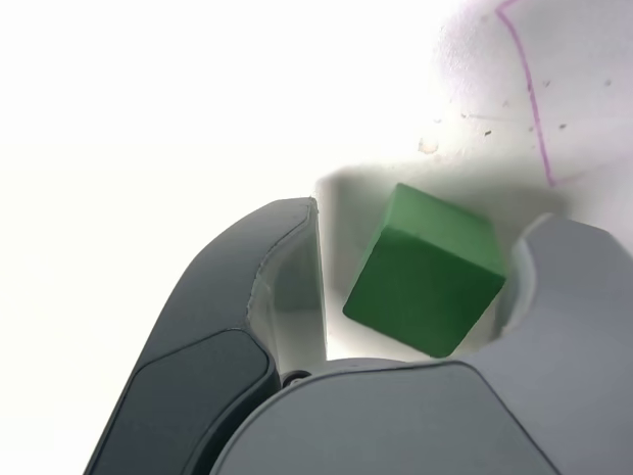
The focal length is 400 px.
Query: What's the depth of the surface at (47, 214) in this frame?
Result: 210 millimeters or so.
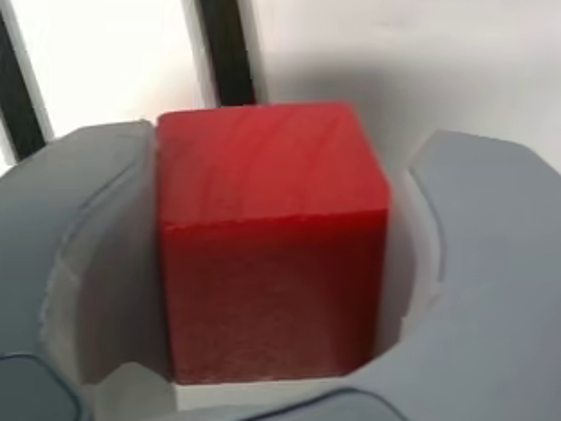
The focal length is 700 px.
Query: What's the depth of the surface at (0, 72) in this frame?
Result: 236 millimeters or so.
